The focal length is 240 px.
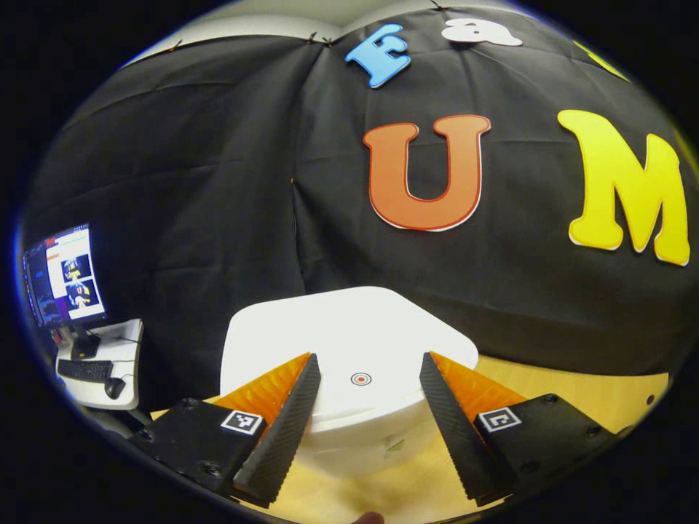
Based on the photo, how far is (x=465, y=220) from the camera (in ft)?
1.286

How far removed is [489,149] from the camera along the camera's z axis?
0.326 meters

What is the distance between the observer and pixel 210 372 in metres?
0.718

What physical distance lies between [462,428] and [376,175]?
1.785 feet

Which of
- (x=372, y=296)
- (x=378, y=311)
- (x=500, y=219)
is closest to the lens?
(x=378, y=311)

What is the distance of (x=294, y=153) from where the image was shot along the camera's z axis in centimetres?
66.0

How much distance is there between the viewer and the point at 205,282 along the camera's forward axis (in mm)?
652

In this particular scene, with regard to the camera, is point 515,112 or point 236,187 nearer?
point 515,112

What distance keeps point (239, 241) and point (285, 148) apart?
36.1 cm

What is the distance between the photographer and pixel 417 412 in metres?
0.132

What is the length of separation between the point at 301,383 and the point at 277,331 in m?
0.102

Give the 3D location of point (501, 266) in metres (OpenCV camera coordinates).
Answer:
(0.275, 0.007, 0.359)

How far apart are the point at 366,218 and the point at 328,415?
1.626ft

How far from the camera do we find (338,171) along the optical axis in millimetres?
578

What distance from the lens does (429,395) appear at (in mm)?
112

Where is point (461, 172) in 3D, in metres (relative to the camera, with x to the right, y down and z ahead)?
(0.209, -0.198, 0.376)

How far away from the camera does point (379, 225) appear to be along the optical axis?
1.733 ft

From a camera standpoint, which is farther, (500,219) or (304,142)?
(304,142)

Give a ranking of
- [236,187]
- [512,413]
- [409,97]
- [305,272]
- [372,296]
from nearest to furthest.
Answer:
[512,413] < [372,296] < [409,97] < [236,187] < [305,272]

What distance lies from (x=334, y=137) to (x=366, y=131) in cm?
10.4

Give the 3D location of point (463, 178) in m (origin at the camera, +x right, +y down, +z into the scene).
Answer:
(0.211, -0.183, 0.377)

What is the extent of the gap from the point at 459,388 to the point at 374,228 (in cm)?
47.9

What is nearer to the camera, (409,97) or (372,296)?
(372,296)
